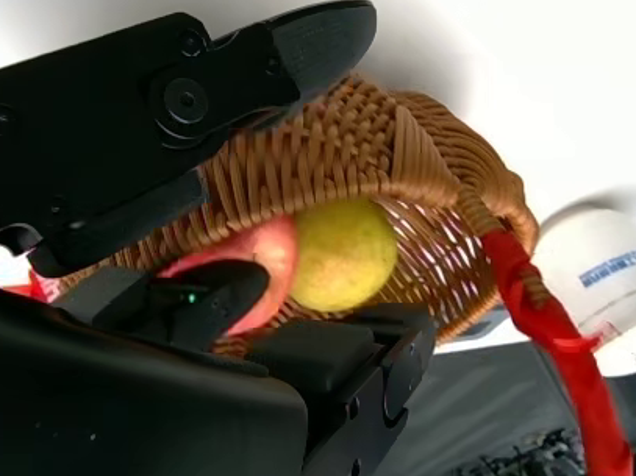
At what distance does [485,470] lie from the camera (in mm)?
4031

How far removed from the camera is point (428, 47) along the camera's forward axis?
256 millimetres

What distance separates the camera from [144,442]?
65 mm

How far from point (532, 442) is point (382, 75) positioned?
4043 millimetres

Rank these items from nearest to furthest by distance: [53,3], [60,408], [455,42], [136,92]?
[60,408], [136,92], [53,3], [455,42]

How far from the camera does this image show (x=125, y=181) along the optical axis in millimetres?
80

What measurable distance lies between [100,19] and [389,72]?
0.392 feet

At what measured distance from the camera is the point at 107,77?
0.08 meters

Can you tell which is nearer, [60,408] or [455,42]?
[60,408]

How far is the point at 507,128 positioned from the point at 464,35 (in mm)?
82

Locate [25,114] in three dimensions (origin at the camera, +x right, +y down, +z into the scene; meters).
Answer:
(-0.035, -0.015, 0.072)

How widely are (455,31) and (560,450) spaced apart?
3.88 metres

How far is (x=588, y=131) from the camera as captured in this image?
13.77 inches

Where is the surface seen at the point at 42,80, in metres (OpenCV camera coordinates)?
(-0.034, -0.019, 0.074)

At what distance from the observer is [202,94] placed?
3.42 inches

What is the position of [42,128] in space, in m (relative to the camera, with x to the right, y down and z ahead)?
(-0.033, -0.013, 0.073)

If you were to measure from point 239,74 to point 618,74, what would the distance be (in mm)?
281

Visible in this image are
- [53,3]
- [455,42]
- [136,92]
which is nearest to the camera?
[136,92]

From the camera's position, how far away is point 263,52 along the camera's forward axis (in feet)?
0.31

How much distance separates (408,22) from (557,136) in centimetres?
14.5

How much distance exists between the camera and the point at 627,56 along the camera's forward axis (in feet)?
0.99

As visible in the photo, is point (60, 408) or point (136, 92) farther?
point (136, 92)

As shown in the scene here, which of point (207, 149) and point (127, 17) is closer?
point (207, 149)
